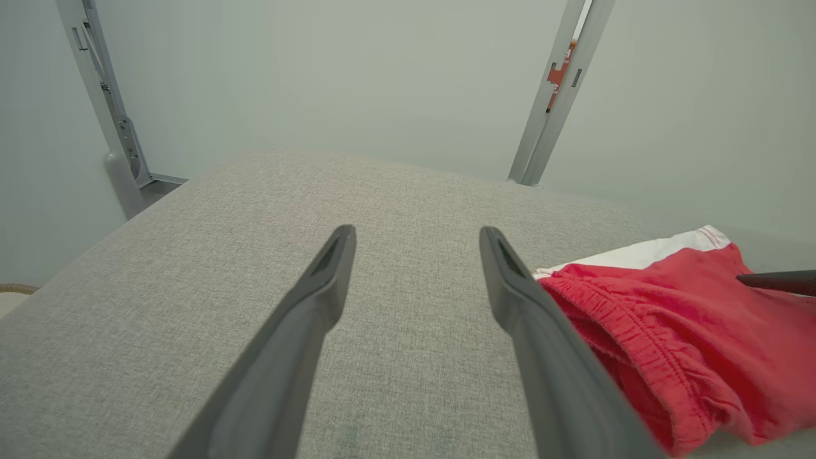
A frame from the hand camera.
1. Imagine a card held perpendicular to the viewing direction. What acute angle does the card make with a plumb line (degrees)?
38
